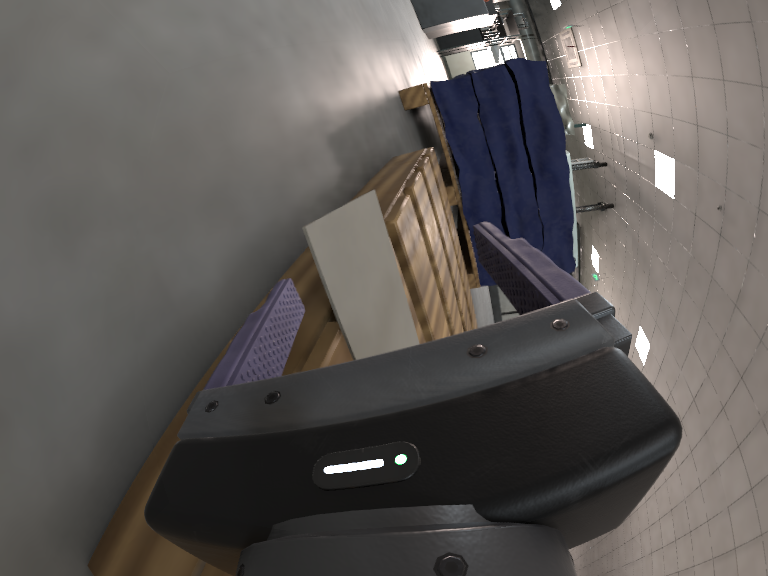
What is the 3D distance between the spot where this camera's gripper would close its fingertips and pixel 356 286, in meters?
0.07

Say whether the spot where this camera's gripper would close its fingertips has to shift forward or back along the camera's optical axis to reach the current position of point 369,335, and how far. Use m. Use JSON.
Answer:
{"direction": "forward", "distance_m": 0.079}

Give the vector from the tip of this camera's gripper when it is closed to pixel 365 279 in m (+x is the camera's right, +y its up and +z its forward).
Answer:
(-0.016, -0.004, 0.088)

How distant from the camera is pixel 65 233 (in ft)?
0.44

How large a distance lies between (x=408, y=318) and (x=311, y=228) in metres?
0.20

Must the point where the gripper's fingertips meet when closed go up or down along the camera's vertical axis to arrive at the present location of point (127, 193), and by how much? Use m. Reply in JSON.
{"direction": "up", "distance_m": 0.063}

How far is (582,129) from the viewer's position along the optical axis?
6320 millimetres

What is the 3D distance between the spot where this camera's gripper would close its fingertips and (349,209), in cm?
10.0

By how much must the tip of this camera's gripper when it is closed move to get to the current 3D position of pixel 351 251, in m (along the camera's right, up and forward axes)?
(-0.027, 0.019, 0.070)

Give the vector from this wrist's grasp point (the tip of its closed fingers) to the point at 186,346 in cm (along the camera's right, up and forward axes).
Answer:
(-16.5, -6.0, 4.1)

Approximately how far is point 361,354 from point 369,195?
0.16 metres

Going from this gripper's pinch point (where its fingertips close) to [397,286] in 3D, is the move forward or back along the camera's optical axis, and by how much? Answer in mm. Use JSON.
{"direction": "forward", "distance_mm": 164}

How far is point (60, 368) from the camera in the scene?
12.2 centimetres

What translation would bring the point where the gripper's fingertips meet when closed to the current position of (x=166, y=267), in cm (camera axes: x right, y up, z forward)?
(-17.8, 0.6, 3.2)

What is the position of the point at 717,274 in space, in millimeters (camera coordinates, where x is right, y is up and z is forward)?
(4120, 167, 2362)

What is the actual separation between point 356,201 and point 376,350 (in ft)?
0.44

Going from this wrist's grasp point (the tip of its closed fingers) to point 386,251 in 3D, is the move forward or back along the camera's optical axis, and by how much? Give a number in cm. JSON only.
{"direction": "forward", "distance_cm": 14.7}

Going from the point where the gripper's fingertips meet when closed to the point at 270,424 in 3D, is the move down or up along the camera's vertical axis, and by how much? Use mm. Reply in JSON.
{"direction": "down", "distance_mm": 42}

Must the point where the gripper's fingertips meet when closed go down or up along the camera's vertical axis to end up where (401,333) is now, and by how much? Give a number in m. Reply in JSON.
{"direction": "down", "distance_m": 0.060}

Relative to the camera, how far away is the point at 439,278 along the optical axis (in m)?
0.60
